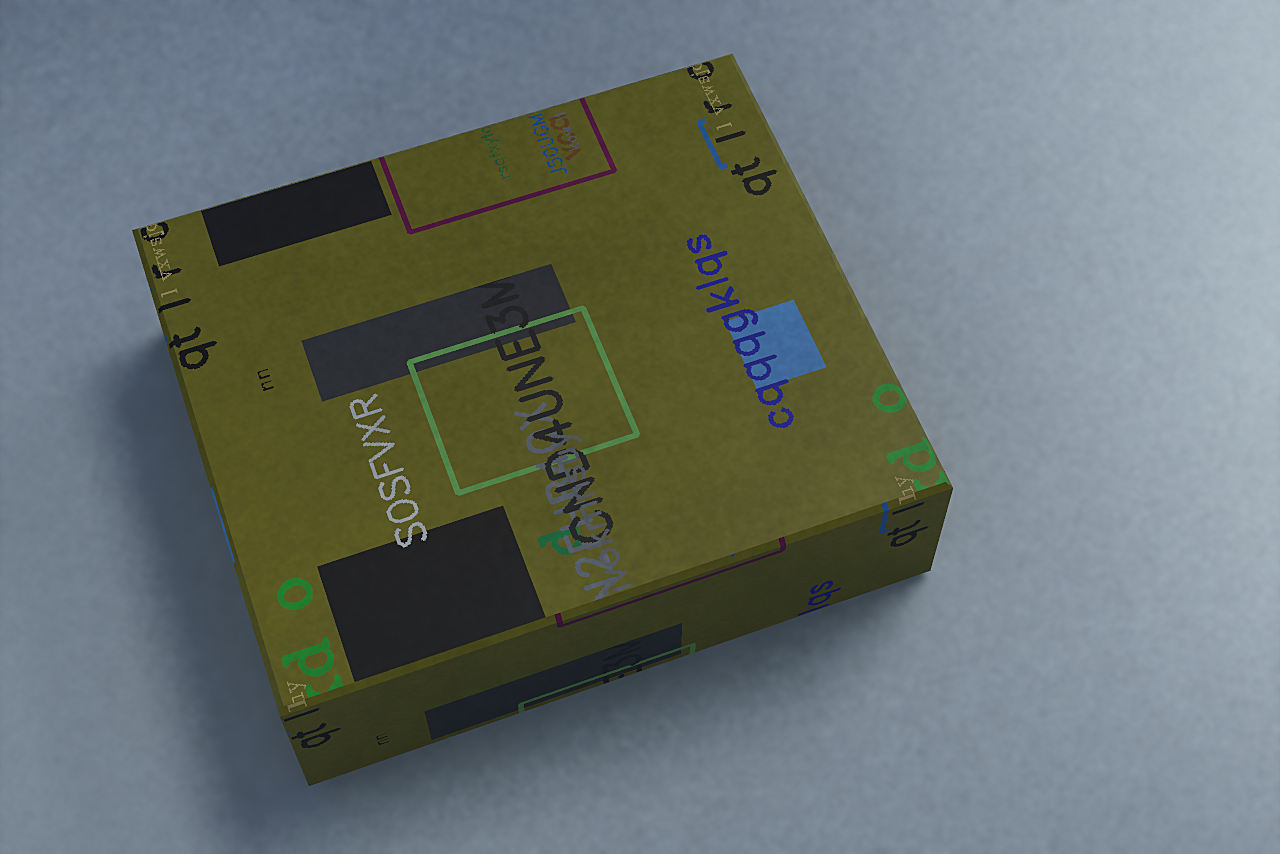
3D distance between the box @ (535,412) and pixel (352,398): 2.4 cm
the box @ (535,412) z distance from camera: 26.1 cm
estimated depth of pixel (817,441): 25.9 cm
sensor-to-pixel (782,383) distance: 26.3 cm
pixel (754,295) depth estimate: 27.0 cm
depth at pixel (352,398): 26.2 cm
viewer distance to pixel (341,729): 25.1 cm
